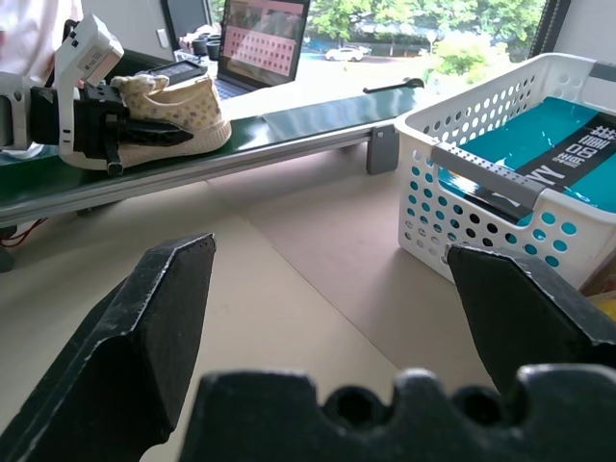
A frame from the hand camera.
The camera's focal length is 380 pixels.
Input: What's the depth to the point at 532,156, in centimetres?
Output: roughly 36.7 centimetres
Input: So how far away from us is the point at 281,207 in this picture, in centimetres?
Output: roughly 44.9 centimetres
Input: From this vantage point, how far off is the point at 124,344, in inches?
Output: roughly 2.3 inches
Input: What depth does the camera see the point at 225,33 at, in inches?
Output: roughly 44.1 inches
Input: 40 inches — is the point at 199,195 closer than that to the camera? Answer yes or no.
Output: yes
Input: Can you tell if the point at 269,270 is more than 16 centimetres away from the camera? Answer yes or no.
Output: yes
